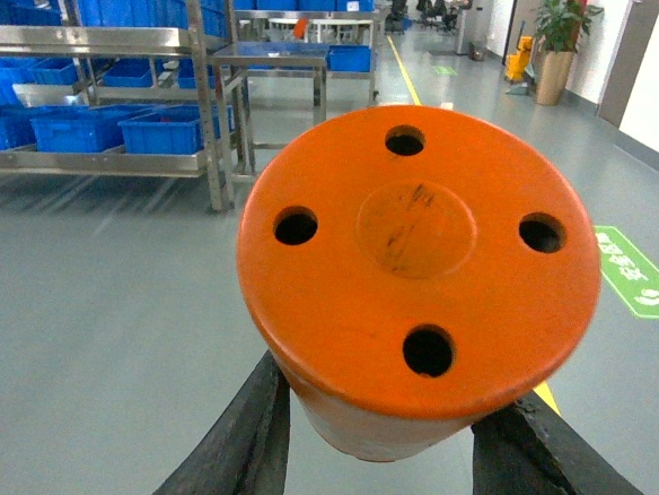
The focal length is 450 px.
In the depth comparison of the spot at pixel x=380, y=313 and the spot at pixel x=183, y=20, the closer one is the spot at pixel x=380, y=313.
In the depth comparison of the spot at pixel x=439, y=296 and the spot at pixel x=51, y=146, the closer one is the spot at pixel x=439, y=296.
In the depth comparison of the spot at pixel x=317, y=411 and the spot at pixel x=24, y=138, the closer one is the spot at pixel x=317, y=411.
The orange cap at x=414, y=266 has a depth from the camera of 6.5 centimetres.
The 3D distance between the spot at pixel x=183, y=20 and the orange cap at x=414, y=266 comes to 238.4 centimetres.
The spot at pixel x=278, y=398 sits 8.0 centimetres from the camera.
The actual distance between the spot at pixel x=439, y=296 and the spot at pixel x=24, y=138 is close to 278.6 centimetres.
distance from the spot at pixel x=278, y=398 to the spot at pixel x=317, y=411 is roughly 0.7 centimetres
